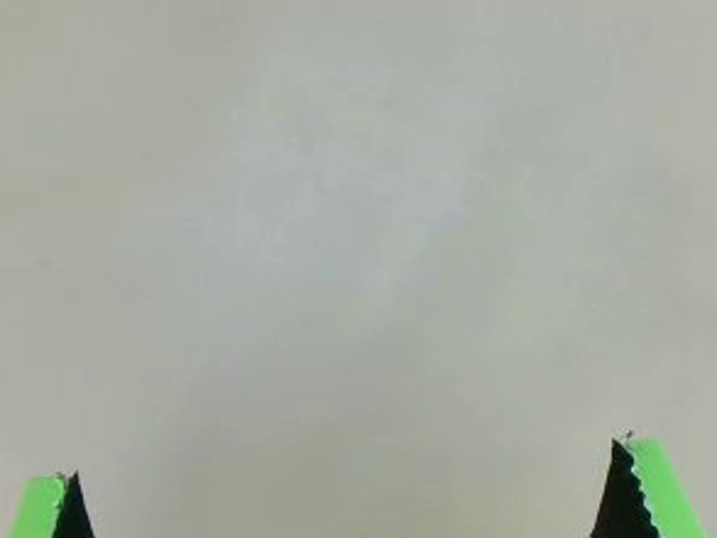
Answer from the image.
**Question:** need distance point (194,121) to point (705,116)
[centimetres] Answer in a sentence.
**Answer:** Measured in 3D, the distance from point (194,121) to point (705,116) is 23.9 centimetres.

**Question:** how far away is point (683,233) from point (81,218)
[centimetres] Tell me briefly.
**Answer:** Straight-line distance, point (81,218) to point (683,233): 27.5 centimetres.

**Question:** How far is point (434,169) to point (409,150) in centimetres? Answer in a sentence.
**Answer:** Between point (434,169) and point (409,150), the distance is 1.4 centimetres.

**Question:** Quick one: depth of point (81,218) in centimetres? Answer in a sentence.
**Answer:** The distance from the camera to point (81,218) is 38.1 centimetres.

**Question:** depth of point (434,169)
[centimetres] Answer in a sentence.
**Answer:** In this image, the depth of point (434,169) is roughly 39.0 centimetres.

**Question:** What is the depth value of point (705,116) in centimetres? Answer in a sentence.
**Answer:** Judging by eye, point (705,116) is 39.8 centimetres from the camera.

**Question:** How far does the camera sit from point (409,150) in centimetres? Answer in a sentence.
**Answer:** Looking through the camera, point (409,150) is about 39.0 centimetres away.

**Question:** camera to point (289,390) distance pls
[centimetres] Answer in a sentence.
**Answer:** Measured from the camera, point (289,390) is 38.3 centimetres away.

